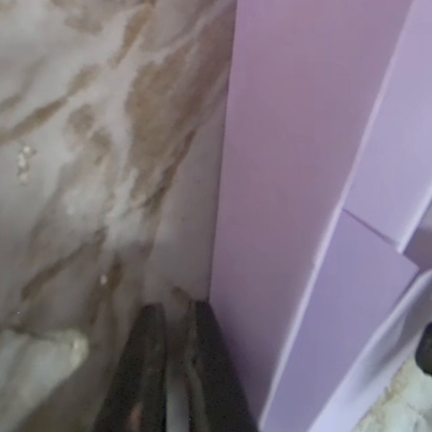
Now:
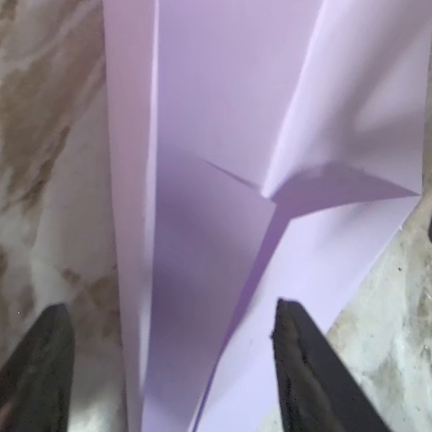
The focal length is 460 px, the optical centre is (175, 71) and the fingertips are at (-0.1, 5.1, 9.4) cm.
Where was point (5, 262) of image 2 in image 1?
[120, 273]
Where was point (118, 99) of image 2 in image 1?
[252, 114]
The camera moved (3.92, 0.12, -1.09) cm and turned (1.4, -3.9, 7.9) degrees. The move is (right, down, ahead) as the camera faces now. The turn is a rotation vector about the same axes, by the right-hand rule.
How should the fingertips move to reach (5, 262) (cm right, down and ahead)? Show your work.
In image 1: (120, 273)
Lens distortion: small
Without the rotation = (120, 273) rotated by (-1.4, 3.9, -7.9) degrees = (180, 289)
Disparity in x = 180 - 5 = 175 px
Pixels from centre = 180 - 175 = 5 px
Depth = (focal length × move right - pixels from centre × move ahead) / disparity = (460 × 3.92 - 5 × (-1.09)) / 175 = (1803.2 - (-5.45)) / 175 = 1808.65 / 175 = 10.3 cm
Right of the camera ≈ -3.8 cm
Down from the camera ≈ 4.0 cm
Offset = (right, down, depth) - fingertips = (-3.8, 4.0, 10.3) - (-0.1, 5.1, 9.4) = (-3.7, -1.1, 0.9) cm
If I closed now, would that point be between the fingertips? maybe
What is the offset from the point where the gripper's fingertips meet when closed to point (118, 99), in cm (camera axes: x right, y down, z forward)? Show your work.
In image 1: (252, 114)
Lens distortion: small
Without the rotation = (252, 114) rotated by (-1.4, 3.9, -7.9) degrees = (291, 113)
Disparity in x = 291 - 118 = 173 px
Pixels from centre = 291 - 175 = 116 px
Depth = (focal length × move right - pixels from centre × move ahead) / disparity = (460 × 3.92 - 116 × (-1.09)) / 173 = (1803.2 - (-126.44)) / 173 = 1929.64 / 173 = 11.2 cm
Right of the camera = (x - centre x) × depth / focal length = (118 - 175) × 11.2 / 460 = -1.4 cm
Down from the camera = (y - centre y) × depth / focal length = (99 - 71) × 11.2 / 460 = 0.7 cm
Offset = (right, down, depth) - fingertips = (-1.4, 0.7, 11.2) - (-0.1, 5.1, 9.4) = (-1.3, -4.4, 1.8) cm
If I closed now, would that point be between the fingertips? no
